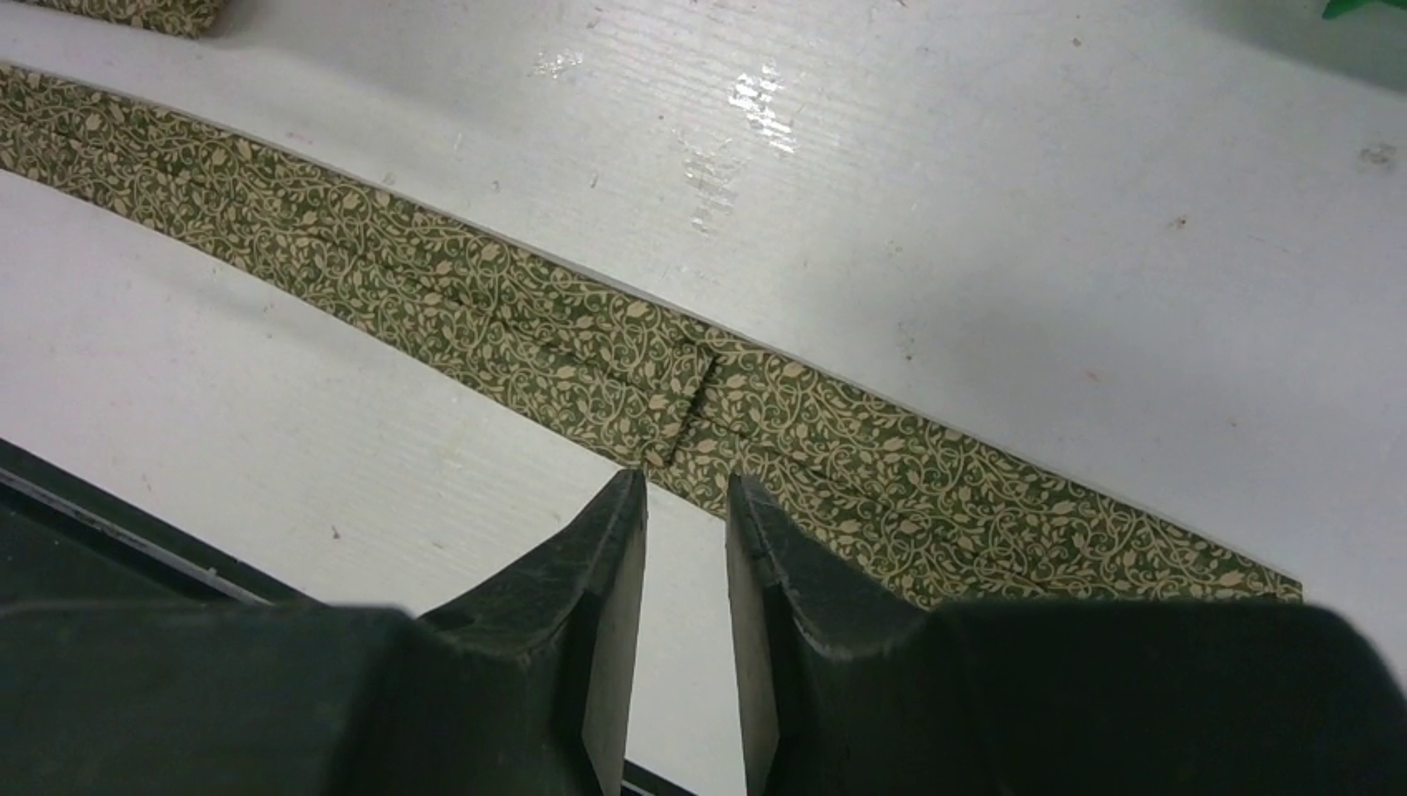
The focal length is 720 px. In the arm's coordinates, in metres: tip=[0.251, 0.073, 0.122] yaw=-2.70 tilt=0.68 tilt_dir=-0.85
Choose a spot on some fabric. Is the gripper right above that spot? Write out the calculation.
Fabric: at (691, 405)
Going straight down, the gripper lands at: (757, 378)
Error right in the picture ≈ -0.024 m
Error up in the picture ≈ -0.012 m
Picture right, in the arm's axes = (cos(yaw), sin(yaw)) = (cos(-2.70), sin(-2.70)) = (-0.904, -0.427)
Picture up, in the arm's axes = (-sin(yaw), cos(yaw)) = (0.427, -0.904)
Move = error right × picture right + error up × picture up = -0.024 × (-0.904, -0.427) + (-0.012) × (0.427, -0.904) = (0.017, 0.021) m
New position = tip + move = (0.251, 0.073) + (0.017, 0.021) = (0.268, 0.094) m
Distance to move = √(0.017² + 0.021²) = 0.027 m
Lined up (within 0.02 m)? 0.027 ≥ 0.02, so no
